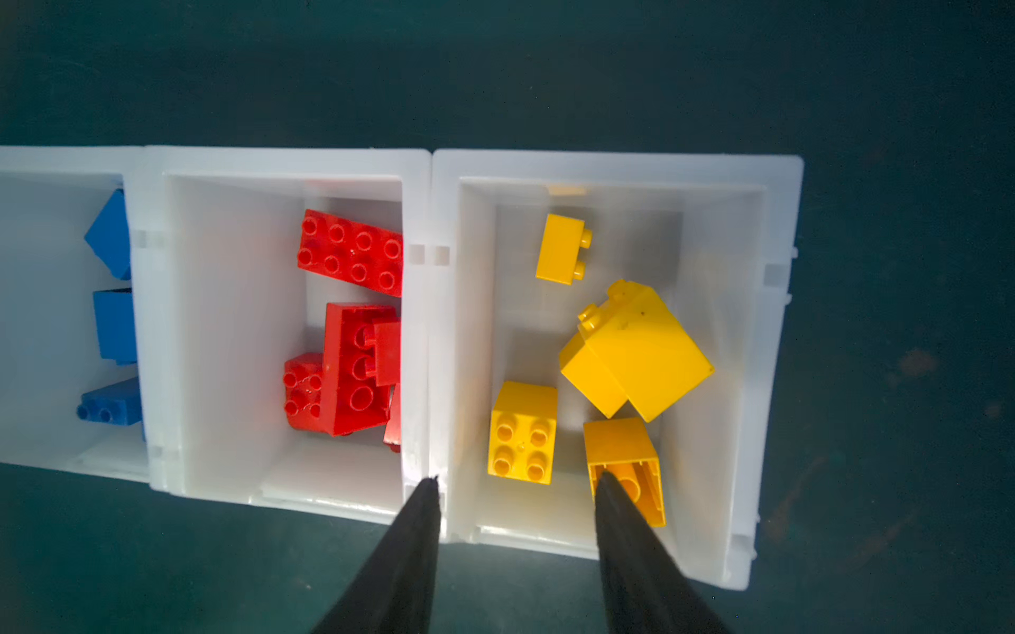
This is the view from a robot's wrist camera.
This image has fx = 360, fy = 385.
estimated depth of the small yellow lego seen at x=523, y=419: 16.9 cm
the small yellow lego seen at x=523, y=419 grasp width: 3.1 cm
